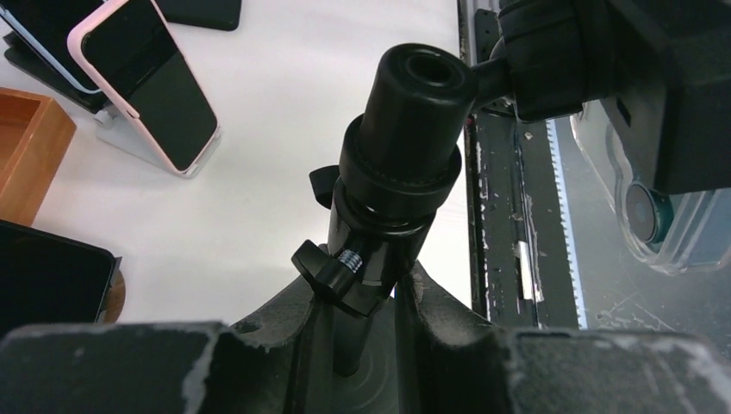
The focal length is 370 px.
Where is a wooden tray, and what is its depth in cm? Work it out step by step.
Pixel: (36, 125)
Edges: (37, 95), (37, 210)
Size in pixels = 210 - 95 = 115 px
Actual size ~ 10.5 cm
Distance = focal length * actual size / size in pixels = 370 * 10.5 / 115 = 33.8 cm
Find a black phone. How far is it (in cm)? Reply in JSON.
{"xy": [57, 271], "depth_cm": 26.0}
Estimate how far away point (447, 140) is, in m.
0.090
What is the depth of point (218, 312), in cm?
34.6
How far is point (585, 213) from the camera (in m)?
0.491
